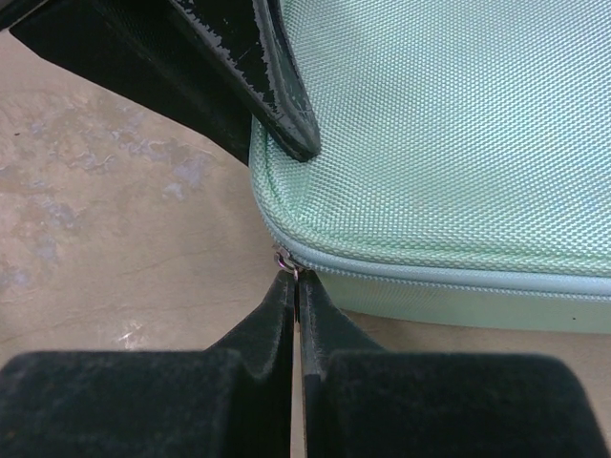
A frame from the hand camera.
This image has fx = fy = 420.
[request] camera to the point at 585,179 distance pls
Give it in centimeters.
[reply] 12.6
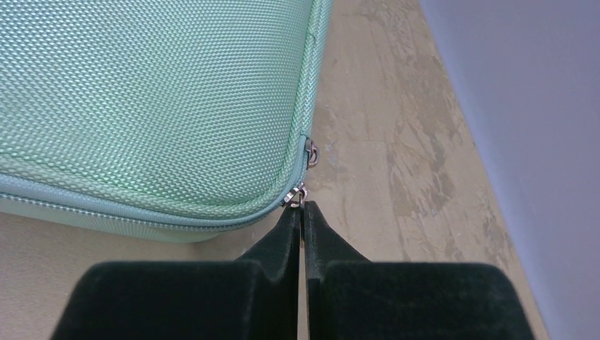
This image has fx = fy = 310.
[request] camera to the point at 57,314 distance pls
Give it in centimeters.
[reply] 14.5
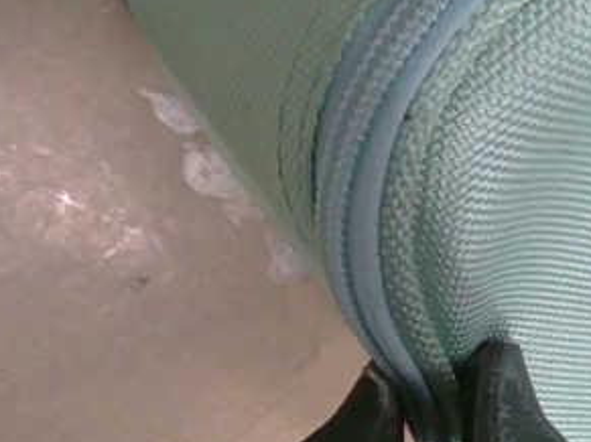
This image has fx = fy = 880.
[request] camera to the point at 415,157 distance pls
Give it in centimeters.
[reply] 10.4
